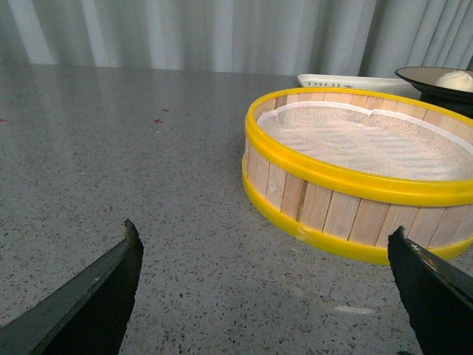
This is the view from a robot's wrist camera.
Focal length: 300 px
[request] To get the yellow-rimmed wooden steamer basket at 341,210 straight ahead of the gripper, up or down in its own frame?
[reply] down
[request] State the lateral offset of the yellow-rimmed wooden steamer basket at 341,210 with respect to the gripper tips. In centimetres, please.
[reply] right 6.1 cm
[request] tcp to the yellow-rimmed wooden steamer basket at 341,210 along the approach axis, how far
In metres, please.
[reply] approx. 0.083 m
